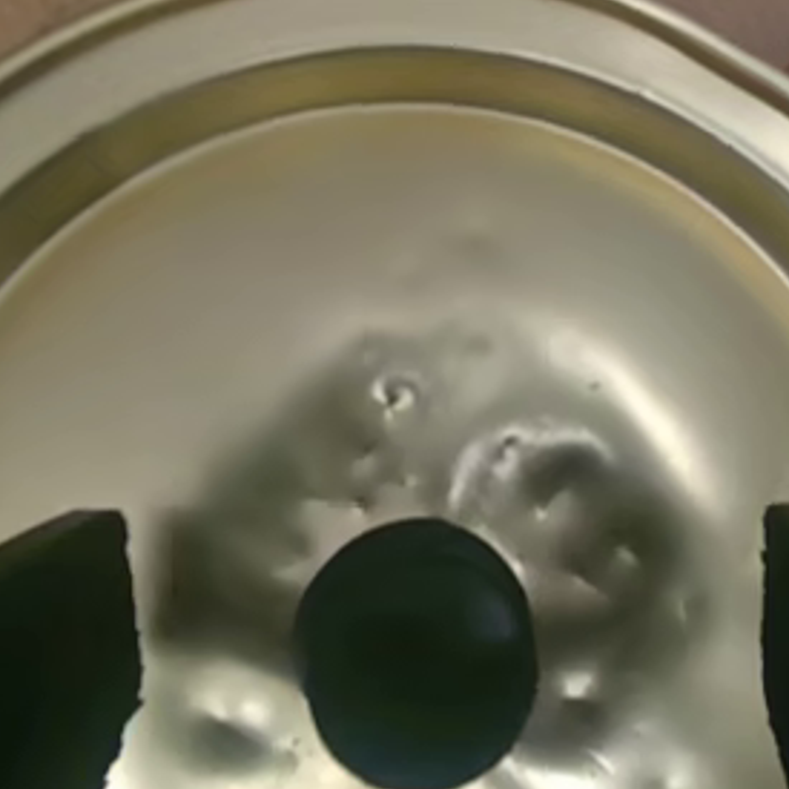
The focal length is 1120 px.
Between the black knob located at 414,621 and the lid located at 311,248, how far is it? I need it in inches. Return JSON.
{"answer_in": 2.1}
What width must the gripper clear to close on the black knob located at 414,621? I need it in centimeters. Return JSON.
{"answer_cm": 2.4}
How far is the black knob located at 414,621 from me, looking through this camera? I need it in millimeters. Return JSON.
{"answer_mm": 113}
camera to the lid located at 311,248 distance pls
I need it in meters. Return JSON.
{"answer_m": 0.145}
